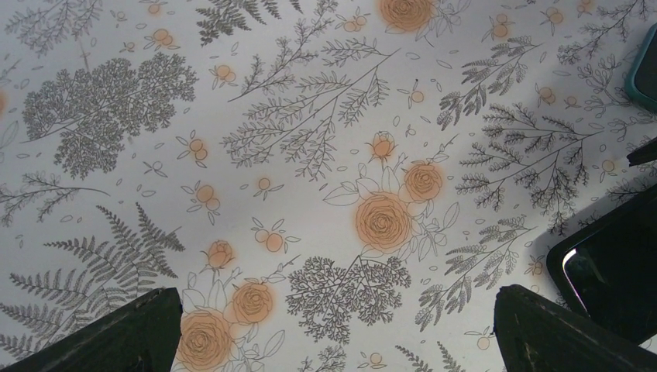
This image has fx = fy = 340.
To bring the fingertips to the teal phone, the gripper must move 0.224 m to the right, 0.032 m up and 0.183 m forward.
